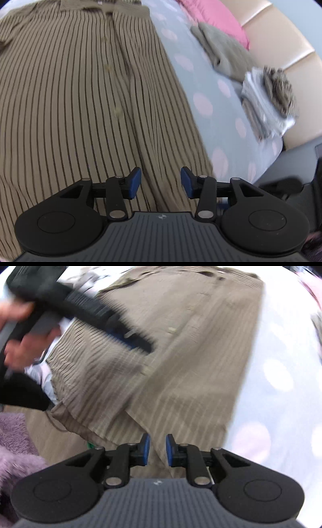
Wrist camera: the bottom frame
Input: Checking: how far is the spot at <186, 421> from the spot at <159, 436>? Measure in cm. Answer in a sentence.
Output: In the real scene, the spot at <186, 421> and the spot at <159, 436> are separated by 4.8 centimeters, point to point.
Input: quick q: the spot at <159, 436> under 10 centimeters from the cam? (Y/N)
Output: N
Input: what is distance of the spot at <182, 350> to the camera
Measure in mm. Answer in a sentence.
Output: From where the picture was taken, the spot at <182, 350> is about 271 millimeters away.
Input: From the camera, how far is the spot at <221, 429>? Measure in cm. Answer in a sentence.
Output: The spot at <221, 429> has a depth from the camera of 21.5 centimeters.
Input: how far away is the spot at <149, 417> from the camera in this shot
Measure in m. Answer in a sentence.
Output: The spot at <149, 417> lies at roughly 0.235 meters from the camera.
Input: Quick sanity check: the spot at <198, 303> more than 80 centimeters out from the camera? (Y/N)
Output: N
